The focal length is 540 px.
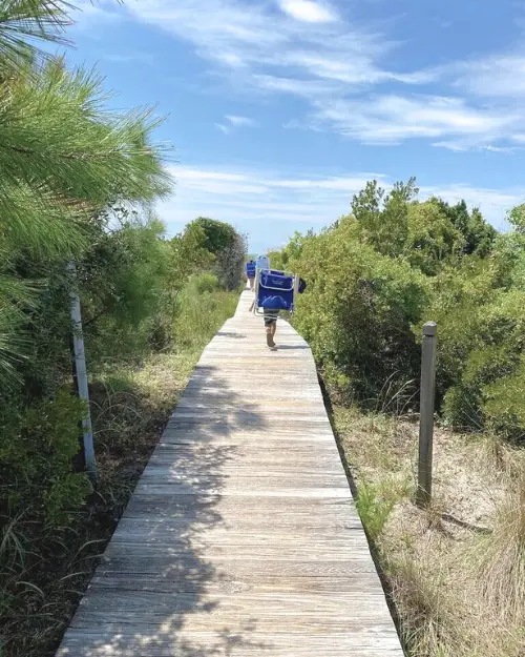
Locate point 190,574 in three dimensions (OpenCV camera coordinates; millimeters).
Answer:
(-329, 1124, 2461)

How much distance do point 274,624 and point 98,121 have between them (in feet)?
6.69

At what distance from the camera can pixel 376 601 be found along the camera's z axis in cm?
231

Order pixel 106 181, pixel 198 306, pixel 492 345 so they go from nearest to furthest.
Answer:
pixel 106 181
pixel 492 345
pixel 198 306

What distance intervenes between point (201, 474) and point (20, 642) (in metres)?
1.42

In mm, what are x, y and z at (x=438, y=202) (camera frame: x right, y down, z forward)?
(7527, -5393, 23031)

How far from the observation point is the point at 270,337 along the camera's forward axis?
7461mm

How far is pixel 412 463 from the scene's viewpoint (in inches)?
183

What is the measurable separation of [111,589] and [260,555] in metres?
0.71

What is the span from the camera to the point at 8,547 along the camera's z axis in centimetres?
281

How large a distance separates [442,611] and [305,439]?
1.67 metres

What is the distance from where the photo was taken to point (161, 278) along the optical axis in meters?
5.59

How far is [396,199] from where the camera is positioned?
11.2 metres

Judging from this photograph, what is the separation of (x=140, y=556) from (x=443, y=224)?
15.3 m

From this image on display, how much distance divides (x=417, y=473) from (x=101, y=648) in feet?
9.13

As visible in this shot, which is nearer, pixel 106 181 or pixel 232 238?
pixel 106 181

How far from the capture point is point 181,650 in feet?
6.56

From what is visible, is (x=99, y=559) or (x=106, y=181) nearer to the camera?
(x=106, y=181)

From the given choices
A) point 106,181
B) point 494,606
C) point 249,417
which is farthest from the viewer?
point 249,417

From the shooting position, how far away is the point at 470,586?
3.03 meters

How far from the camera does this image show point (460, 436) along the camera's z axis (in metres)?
5.58

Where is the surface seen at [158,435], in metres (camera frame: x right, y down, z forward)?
(-0.95, 0.98, 4.90)

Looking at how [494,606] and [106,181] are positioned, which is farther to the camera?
[494,606]
